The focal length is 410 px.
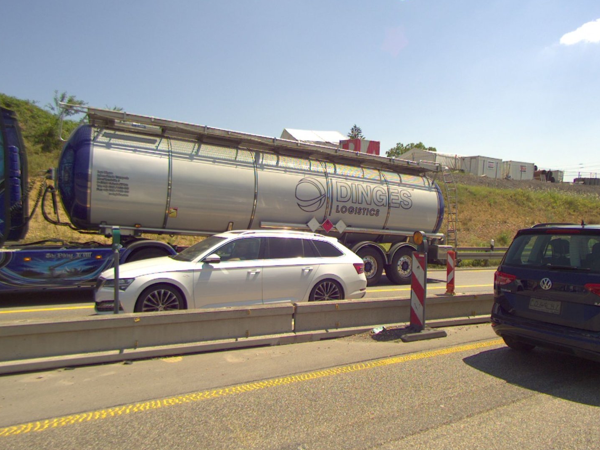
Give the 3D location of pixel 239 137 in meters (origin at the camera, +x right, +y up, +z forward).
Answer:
(-1.52, 2.12, 10.54)

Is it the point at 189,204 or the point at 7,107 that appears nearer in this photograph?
the point at 7,107

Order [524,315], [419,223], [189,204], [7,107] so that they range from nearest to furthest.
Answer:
[524,315] < [7,107] < [189,204] < [419,223]

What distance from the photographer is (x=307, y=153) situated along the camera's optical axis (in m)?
11.5

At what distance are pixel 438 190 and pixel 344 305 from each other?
8.12 m

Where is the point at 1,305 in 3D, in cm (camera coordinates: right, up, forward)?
(-544, -142, 758)

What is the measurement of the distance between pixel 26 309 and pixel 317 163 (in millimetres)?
7208

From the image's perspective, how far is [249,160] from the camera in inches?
399

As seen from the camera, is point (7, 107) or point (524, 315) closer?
point (524, 315)

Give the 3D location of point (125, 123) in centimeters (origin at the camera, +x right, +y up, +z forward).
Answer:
(-391, 219, 938)

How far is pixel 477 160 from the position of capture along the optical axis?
49960 mm

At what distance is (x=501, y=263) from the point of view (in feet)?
13.6

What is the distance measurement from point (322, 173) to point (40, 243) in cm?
665

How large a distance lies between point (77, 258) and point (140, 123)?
3058mm

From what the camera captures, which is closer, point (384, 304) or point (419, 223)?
point (384, 304)

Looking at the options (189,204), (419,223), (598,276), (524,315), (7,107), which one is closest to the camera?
(598,276)

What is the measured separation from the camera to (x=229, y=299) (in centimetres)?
665

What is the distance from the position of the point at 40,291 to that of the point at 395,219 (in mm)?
9096

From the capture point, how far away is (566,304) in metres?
3.61

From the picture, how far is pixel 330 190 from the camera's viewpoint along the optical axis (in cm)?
1100

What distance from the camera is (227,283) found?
661 centimetres

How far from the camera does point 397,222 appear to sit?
40.1 feet

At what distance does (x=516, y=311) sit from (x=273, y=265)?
3966 millimetres
